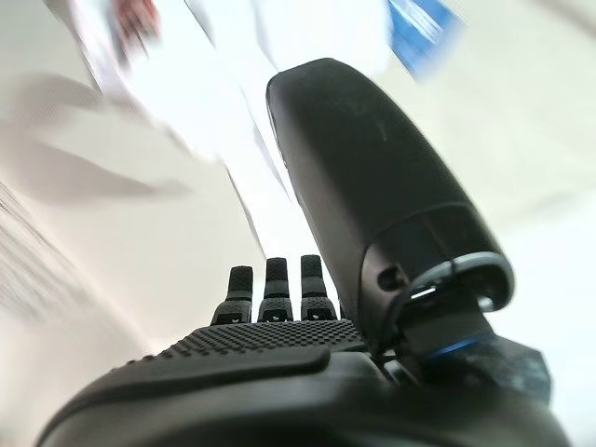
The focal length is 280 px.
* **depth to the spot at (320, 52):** 36 centimetres
